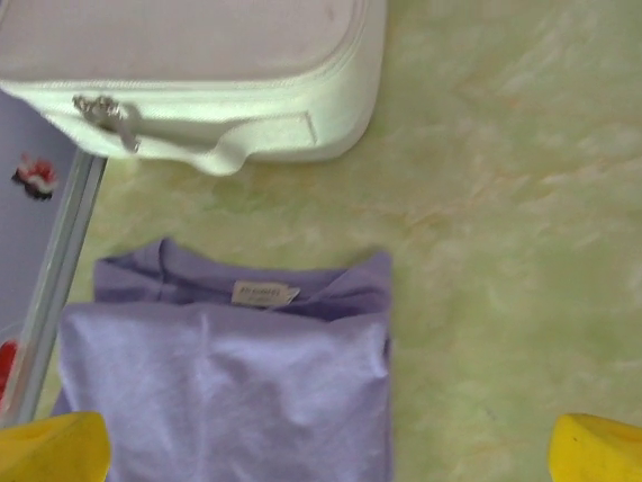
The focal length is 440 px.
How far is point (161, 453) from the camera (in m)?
0.26
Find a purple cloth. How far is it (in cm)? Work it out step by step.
Position in the image: (245, 413)
Opposite edges: (63, 390), (389, 390)
Apparent span = 389 − 63 = 326 px
Real span ≈ 20.2 cm
Distance from the camera = focal length × real span / apparent span = 440 × 20.2 / 326 = 27.3 cm
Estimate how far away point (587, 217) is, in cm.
28.6
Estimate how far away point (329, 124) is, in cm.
28.7
